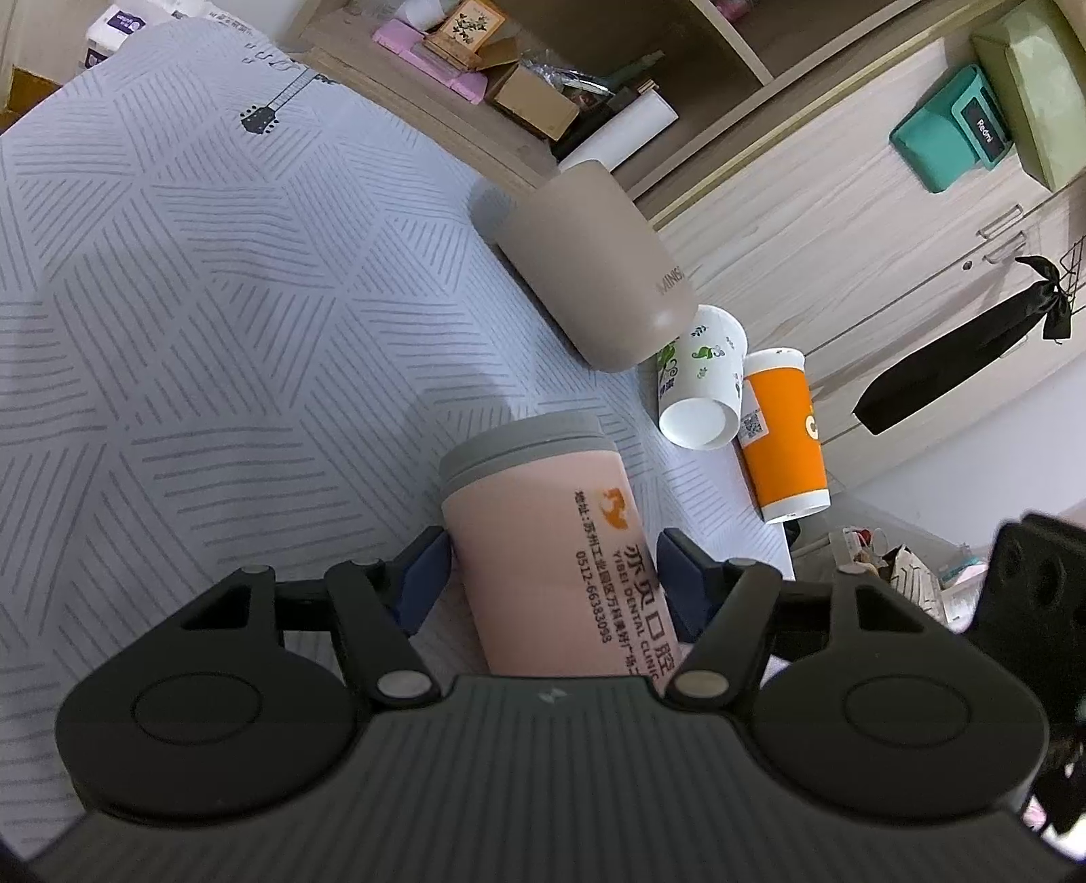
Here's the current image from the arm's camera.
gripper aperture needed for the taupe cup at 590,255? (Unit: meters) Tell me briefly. Approximately 0.071 m.
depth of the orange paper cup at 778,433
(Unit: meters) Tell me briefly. The depth is 0.379 m.
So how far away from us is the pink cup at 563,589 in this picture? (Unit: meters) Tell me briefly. That's 0.128 m.
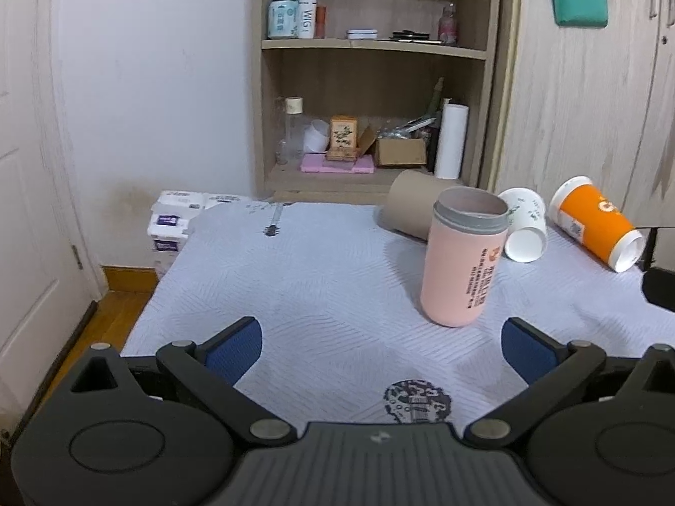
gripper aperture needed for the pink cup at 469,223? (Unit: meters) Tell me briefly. Approximately 0.057 m.
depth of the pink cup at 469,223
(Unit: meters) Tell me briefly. The depth is 0.267 m.
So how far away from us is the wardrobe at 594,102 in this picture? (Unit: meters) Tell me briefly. That's 0.680 m.
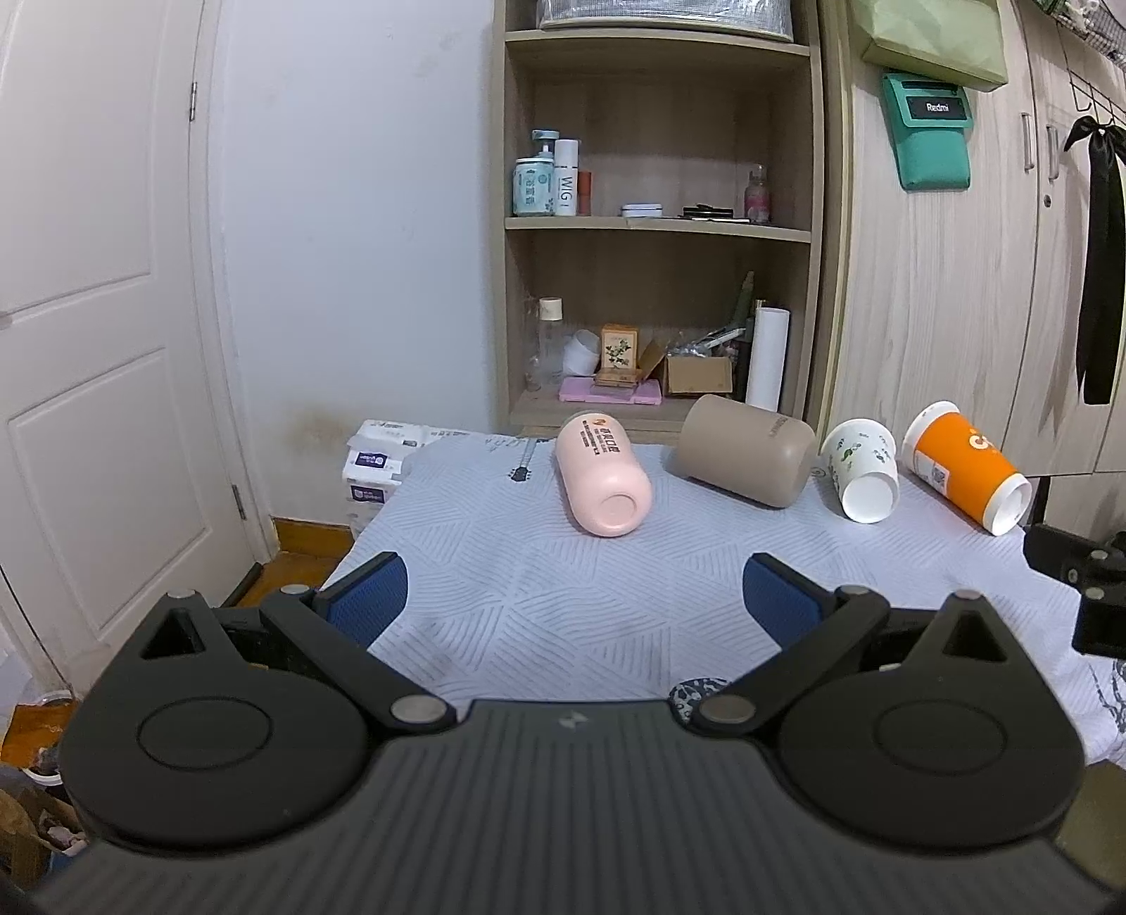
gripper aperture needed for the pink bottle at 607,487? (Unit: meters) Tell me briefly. Approximately 0.056 m.
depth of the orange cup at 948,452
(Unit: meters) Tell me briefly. The depth is 0.403 m.
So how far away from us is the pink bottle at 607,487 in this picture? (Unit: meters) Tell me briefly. That's 0.363 m.
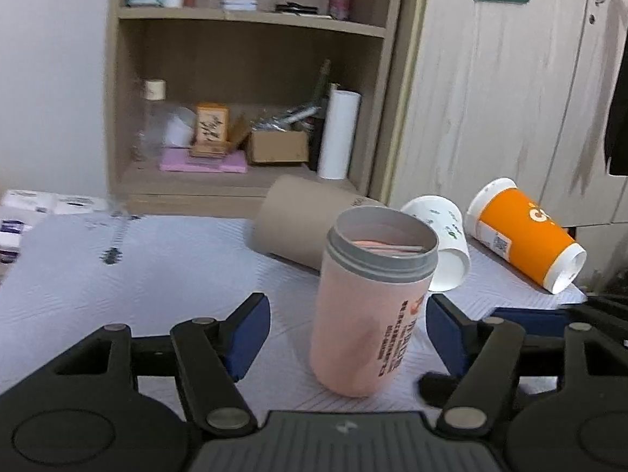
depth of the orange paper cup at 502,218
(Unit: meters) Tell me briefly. The depth is 0.426 m.
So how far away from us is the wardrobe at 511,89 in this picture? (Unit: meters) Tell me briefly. That's 0.700 m.
